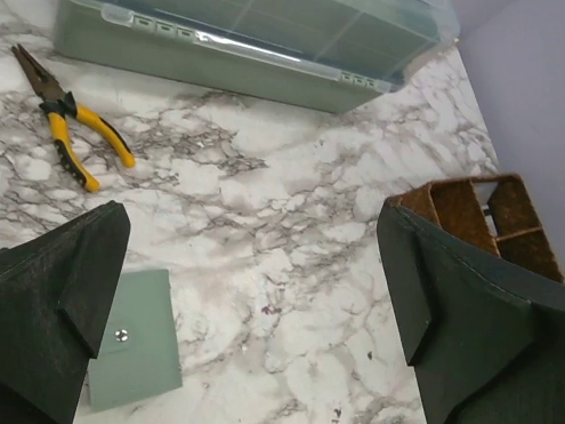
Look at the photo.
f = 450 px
Tool tip moves 1 cm along its heading. Still short of the small grey-green soft card holder seen at (x=135, y=367) afterwards?
A: No
B: Yes
Answer:
B
The small grey-green soft card holder seen at (x=135, y=367), left or right of the fingertips, and how much?
A: right by 11.1 cm
B: left by 11.1 cm
Answer:
B
